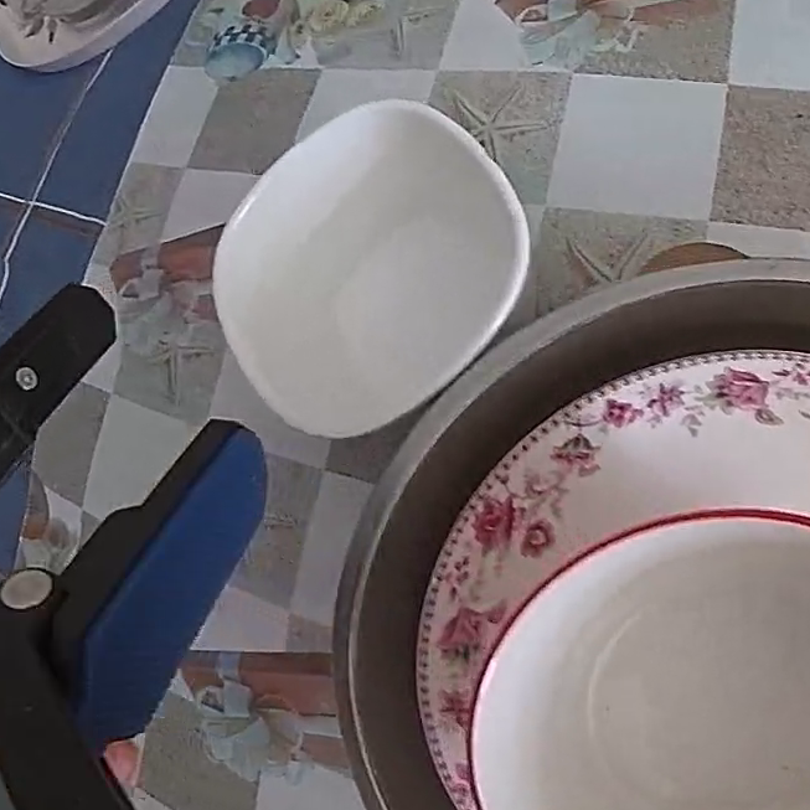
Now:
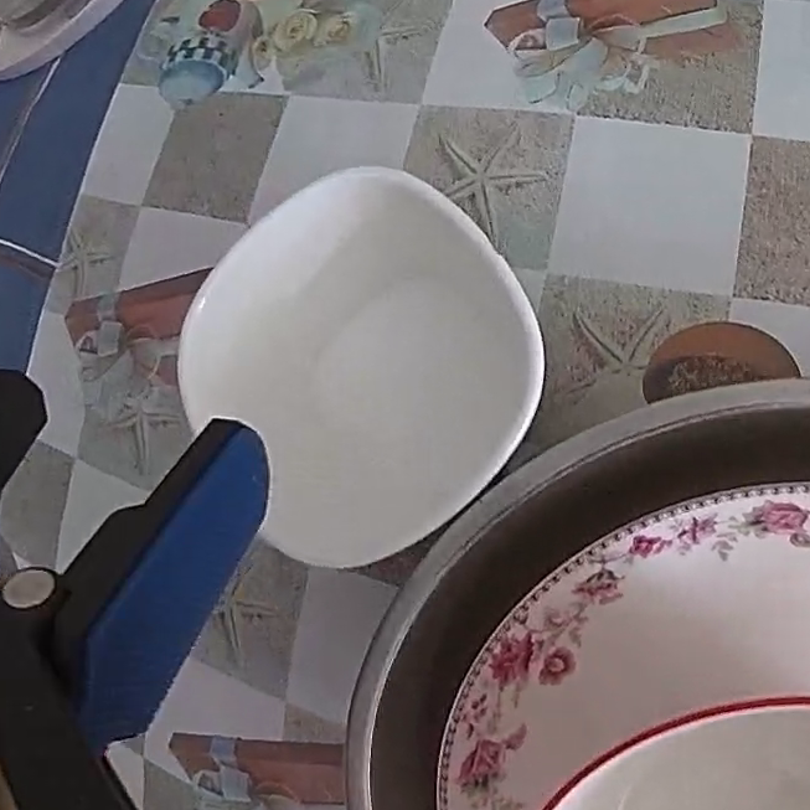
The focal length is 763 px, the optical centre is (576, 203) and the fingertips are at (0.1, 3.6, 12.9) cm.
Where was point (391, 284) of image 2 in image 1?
[404, 217]
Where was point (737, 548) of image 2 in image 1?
[705, 424]
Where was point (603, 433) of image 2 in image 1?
[580, 308]
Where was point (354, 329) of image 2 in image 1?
[369, 263]
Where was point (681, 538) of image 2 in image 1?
[651, 408]
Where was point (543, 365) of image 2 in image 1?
[532, 264]
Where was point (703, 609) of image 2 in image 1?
[676, 486]
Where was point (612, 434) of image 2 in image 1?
[587, 309]
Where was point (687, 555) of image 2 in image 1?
[658, 427]
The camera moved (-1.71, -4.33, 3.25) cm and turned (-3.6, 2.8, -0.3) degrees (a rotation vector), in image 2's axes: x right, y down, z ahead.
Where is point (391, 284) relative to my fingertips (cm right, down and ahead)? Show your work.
In image 1: (404, 217)
Lens distortion: small
Corrected for the turn = (404, 217) rotated by (3.6, -2.8, 0.3) degrees = (364, 168)
Shift in y = 168 − 284 = -116 px
Pixels from centre = 168 − 203 = -35 px
Depth = (focal length × move down − pixels from centre × move ahead) / shift = (763 × (-4.33) − (-35) × 3.25) / (-116) = (-3303.79 − (-113.75)) / (-116) = -3190.04 / (-116) = 27.5 cm
Right of the camera ≈ -6.8 cm
Down from the camera ≈ 3.0 cm
From the fingertips = (right, down, depth) − fingertips = (-6.8, 3.0, 27.5) − (0.1, 3.6, 12.9) = (-6.9, -0.6, 14.6) cm
Between the fingers? no
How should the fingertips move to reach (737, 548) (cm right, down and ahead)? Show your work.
In image 1: (705, 424)
Lens distortion: too large to triangulate
Depth by eye ≈ 19.3 cm
Right of the camera ≈ 4.5 cm
Down from the camera ≈ 9.6 cm
From the fingertips = (right, down, depth) − fingertips = (4.5, 9.6, 19.3) − (0.1, 3.6, 12.9) = (4.4, 6.0, 6.4) cm
Between the fingers? no
